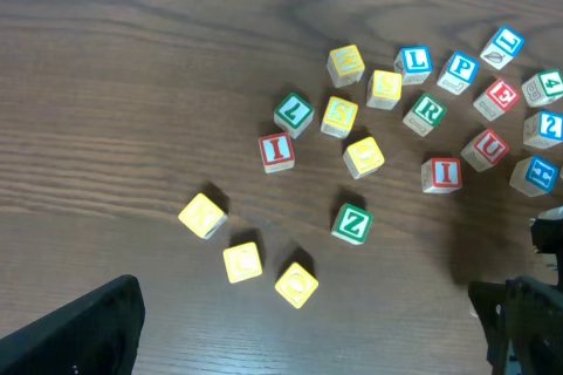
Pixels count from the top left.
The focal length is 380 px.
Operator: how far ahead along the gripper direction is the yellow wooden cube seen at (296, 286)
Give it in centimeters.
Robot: 18.9 cm
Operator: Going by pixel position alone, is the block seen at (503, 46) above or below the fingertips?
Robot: above
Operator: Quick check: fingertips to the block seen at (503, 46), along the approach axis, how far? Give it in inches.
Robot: 14.6 in
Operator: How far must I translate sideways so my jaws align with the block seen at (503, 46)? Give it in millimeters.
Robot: 206 mm right
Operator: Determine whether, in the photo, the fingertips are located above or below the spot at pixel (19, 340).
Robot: above
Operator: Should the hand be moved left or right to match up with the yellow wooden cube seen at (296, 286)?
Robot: left
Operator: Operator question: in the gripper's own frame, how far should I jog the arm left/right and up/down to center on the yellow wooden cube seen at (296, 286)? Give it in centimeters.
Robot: 2.2 cm left, then 17.8 cm down
